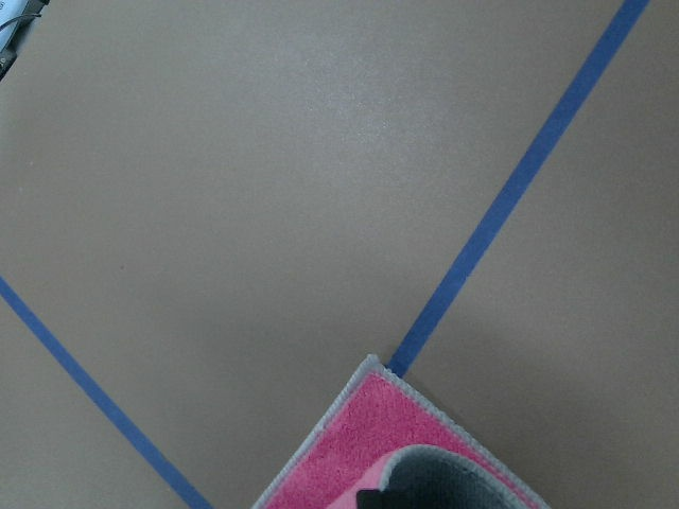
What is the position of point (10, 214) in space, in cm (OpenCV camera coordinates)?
(-25.4, -2.9, 37.6)

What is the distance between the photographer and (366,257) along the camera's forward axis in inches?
10.36

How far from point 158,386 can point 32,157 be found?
217 millimetres

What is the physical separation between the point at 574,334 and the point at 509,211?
6.5 cm

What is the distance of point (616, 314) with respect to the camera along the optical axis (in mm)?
216

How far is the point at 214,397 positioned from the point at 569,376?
0.187m

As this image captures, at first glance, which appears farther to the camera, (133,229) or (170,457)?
(133,229)

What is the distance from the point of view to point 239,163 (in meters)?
0.305

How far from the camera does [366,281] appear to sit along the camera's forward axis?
26.1 centimetres

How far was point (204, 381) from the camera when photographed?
28.6 cm

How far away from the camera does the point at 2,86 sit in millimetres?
409

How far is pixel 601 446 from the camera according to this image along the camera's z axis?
0.209 m

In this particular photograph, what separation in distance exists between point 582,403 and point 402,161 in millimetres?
146

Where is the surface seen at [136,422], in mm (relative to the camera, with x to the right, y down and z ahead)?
(-124, 104, 299)

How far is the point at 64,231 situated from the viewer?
351 millimetres

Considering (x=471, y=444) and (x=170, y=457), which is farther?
(x=170, y=457)

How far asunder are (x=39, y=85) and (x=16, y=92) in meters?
0.028

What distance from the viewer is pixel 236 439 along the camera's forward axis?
272 millimetres

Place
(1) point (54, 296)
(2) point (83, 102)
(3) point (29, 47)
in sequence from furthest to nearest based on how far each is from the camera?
(3) point (29, 47), (2) point (83, 102), (1) point (54, 296)

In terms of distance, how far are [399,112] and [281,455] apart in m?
0.197

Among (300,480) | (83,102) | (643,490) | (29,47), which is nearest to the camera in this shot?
(643,490)

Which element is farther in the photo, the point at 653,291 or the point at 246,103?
the point at 246,103

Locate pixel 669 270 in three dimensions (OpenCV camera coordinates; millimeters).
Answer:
(143, 8, 211)
